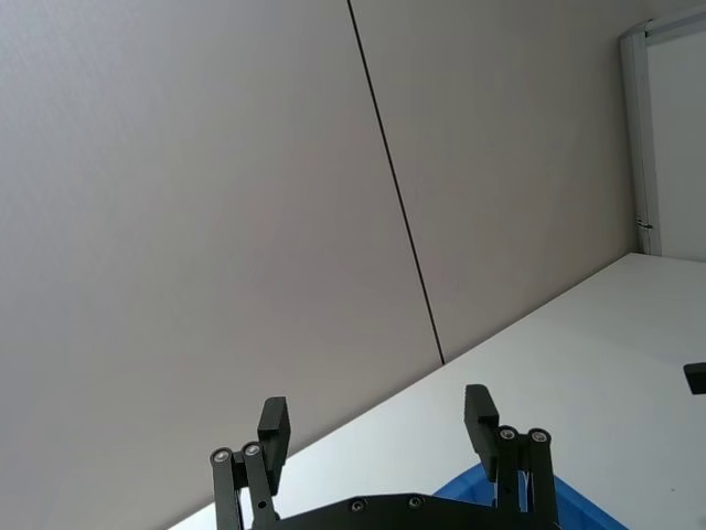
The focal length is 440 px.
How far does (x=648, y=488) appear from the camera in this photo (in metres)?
0.35

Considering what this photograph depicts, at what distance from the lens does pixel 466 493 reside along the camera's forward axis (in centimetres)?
31.5

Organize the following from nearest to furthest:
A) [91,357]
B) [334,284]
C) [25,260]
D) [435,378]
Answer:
1. [25,260]
2. [91,357]
3. [334,284]
4. [435,378]

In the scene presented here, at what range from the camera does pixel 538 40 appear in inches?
23.23

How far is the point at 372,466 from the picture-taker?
45.4cm

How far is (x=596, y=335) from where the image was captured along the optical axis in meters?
0.56

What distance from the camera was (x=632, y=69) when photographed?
62.8cm

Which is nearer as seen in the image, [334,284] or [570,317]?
[334,284]

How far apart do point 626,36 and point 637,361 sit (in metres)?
0.46

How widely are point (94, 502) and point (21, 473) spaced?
0.07 metres

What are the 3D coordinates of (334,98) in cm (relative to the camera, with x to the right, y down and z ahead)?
(-2.2, -17.6, 47.9)

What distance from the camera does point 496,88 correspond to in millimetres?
573

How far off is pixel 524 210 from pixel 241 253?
0.41 m

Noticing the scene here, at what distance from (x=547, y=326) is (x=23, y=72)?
2.140 feet

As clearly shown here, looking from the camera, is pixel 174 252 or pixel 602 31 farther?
pixel 602 31

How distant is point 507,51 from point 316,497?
0.58 m

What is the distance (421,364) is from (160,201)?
379 millimetres

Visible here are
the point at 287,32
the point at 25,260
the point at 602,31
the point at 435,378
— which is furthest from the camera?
the point at 602,31

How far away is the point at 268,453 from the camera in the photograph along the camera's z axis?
0.516ft

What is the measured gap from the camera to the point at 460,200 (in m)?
0.57

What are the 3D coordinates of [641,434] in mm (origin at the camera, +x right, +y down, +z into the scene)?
(267, 164, 401)

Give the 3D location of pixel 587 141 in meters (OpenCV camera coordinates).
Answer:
(0.359, -0.180, 0.665)

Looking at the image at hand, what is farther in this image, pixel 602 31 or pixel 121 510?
pixel 602 31
